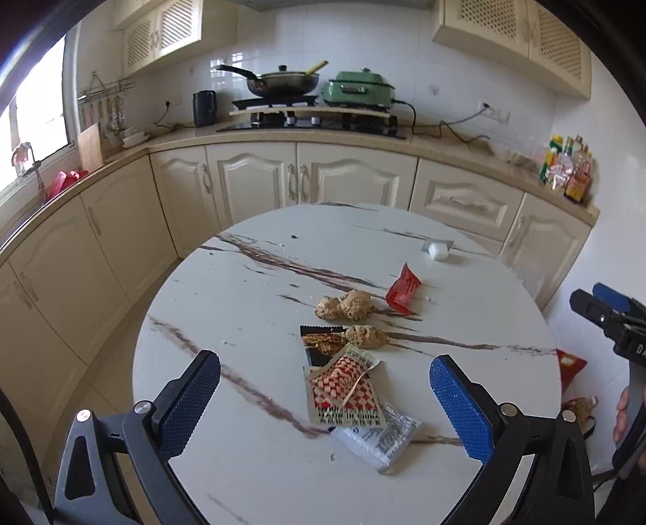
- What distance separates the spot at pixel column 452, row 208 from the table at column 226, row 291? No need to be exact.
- 80 cm
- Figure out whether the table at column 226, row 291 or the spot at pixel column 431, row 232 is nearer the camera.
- the table at column 226, row 291
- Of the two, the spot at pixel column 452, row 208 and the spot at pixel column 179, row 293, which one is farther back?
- the spot at pixel column 452, row 208
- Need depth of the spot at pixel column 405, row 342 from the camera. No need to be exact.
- 31 cm
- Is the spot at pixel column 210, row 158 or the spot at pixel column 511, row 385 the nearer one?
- the spot at pixel column 511, row 385
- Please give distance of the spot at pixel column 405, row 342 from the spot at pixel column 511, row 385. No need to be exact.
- 16 cm
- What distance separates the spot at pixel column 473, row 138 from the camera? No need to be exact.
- 108 cm
